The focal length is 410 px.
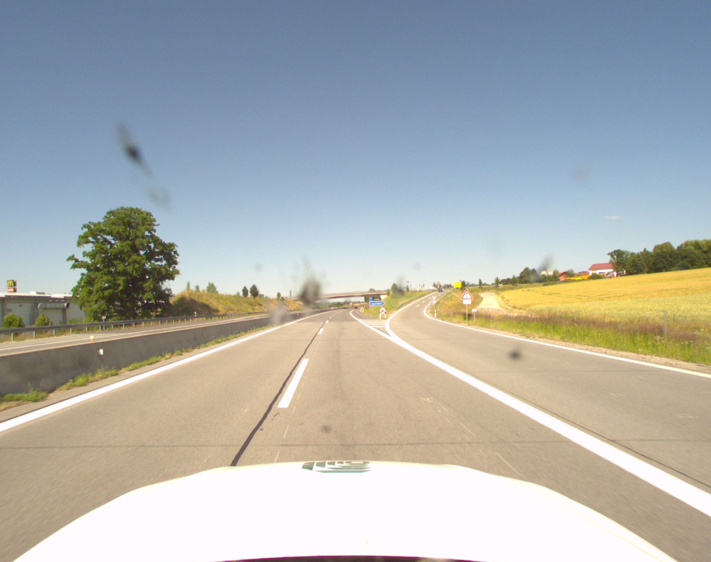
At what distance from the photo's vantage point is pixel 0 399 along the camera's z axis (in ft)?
20.5

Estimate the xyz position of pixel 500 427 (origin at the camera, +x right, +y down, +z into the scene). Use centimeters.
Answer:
(179, 181, 519)

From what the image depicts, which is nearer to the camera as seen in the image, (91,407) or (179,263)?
(91,407)

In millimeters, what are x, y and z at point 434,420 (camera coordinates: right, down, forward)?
(1021, 1825, 5444)

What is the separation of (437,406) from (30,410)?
6.20 meters

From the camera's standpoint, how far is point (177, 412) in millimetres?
5807

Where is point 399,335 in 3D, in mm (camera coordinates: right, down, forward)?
(2233, 2846, 21609)

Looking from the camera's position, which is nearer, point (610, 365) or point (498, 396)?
point (498, 396)

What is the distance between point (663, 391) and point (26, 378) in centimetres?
1117

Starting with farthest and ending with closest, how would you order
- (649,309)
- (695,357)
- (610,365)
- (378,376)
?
1. (649,309)
2. (695,357)
3. (610,365)
4. (378,376)

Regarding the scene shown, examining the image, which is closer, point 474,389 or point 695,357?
point 474,389

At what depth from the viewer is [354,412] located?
5940mm

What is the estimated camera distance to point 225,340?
18924 mm

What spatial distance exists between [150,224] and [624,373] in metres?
70.5

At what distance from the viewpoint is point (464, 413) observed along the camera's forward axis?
5.82m

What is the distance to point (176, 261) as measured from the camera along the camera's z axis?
66.0 metres

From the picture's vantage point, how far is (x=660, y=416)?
567cm

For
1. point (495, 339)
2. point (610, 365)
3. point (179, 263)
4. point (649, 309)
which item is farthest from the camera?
point (179, 263)

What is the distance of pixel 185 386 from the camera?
7801mm

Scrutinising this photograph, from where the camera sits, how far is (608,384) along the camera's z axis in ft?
25.9

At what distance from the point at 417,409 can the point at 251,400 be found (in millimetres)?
2679

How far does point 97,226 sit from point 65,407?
61455 millimetres

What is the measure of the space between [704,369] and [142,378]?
12.7 metres
